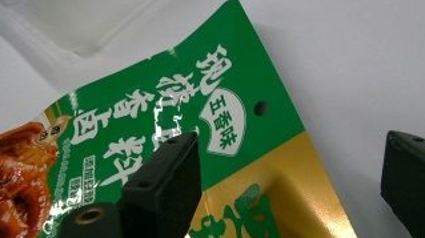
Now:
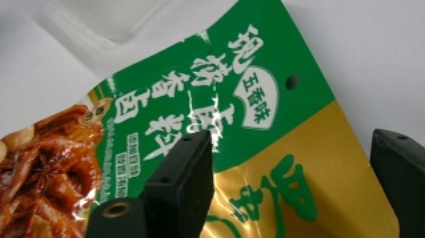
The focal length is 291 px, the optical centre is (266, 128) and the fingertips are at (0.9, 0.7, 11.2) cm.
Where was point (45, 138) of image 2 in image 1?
out of view
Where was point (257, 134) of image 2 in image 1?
[222, 161]
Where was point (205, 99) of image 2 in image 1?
[170, 120]
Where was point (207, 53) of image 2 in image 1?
[174, 72]
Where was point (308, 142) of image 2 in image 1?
[275, 172]
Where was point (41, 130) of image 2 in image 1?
out of view
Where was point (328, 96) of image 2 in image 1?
[297, 126]
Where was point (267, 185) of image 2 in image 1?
[230, 216]
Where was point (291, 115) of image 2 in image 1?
[258, 142]
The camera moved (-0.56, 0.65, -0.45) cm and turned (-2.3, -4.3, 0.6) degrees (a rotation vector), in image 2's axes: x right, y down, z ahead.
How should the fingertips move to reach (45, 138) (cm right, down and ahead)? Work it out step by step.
Same point in image 1: out of view, so can't triangulate
Depth by eye: about 18.8 cm
Right of the camera = (x - centre x) * depth / focal length = (45 - 266) * 18.8 / 291 = -14.3 cm
Down from the camera = (y - centre y) * depth / focal length = (138 - 128) * 18.8 / 291 = 0.6 cm
From the fingertips = (right, down, depth) - fingertips = (-14.3, 0.6, 18.8) - (0.9, 0.7, 11.2) = (-15.2, -0.1, 7.6) cm
Between the fingers? no
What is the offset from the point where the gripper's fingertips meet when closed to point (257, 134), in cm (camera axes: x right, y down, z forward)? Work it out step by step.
Same point in image 1: (222, 161)
Lens distortion: small
With the camera's turn undone = (222, 161) rotated by (2.3, 4.3, -0.6) degrees = (245, 149)
Disparity in y = 149 - 134 = 15 px
Pixels from centre = 149 - 128 = 21 px
Depth = (focal length * move down - pixels from centre * move ahead) / disparity = (291 * 0.65 - 21 * (-0.45)) / 15 = (189.15 - (-9.45)) / 15 = 198.6 / 15 = 13.2 cm
Right of the camera = (x - centre x) * depth / focal length = (257 - 266) * 13.2 / 291 = -0.4 cm
Down from the camera = (y - centre y) * depth / focal length = (134 - 128) * 13.2 / 291 = 0.3 cm
From the fingertips = (right, down, depth) - fingertips = (-0.4, 0.3, 13.2) - (0.9, 0.7, 11.2) = (-1.3, -0.4, 2.0) cm
Between the fingers? no
